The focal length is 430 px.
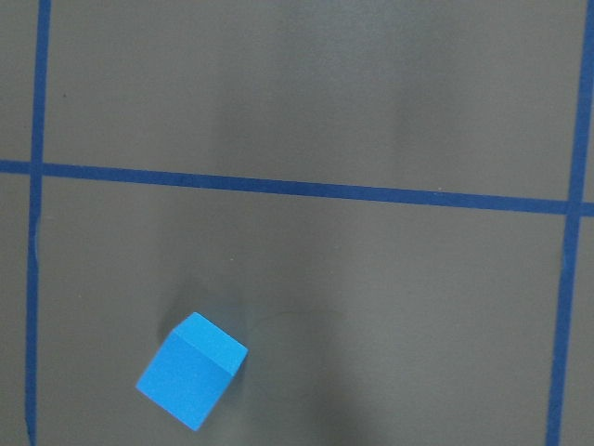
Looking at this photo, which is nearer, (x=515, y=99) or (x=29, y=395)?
(x=515, y=99)

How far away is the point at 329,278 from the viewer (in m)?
0.325

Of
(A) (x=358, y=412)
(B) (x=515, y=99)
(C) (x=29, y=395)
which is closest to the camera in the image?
(B) (x=515, y=99)

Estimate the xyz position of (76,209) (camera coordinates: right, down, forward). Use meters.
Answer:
(-0.174, -0.009, 0.338)

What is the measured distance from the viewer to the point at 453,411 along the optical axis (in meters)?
0.323

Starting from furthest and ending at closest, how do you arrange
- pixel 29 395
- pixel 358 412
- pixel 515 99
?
pixel 29 395, pixel 358 412, pixel 515 99

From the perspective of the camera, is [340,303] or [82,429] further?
[82,429]

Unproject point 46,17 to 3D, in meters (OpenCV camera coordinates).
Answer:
(-0.195, -0.159, 0.332)

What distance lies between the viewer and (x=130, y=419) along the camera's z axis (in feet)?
1.130

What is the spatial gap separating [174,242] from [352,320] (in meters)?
0.149

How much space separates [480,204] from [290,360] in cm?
18.4

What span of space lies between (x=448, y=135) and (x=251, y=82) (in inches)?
5.95

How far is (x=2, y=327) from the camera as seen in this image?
34.9 centimetres

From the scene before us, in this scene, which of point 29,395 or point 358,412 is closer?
point 358,412

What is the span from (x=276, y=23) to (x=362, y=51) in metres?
0.067

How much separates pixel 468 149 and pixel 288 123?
0.436ft

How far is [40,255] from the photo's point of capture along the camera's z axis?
1.126 feet

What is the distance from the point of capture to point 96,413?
0.347m

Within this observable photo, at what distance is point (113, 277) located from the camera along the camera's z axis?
1.112ft

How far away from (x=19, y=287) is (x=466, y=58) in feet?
1.276

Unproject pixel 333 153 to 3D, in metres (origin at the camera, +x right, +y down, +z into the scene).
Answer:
(0.027, -0.050, 0.319)

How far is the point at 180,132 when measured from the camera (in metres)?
0.328

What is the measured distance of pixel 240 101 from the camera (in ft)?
1.060
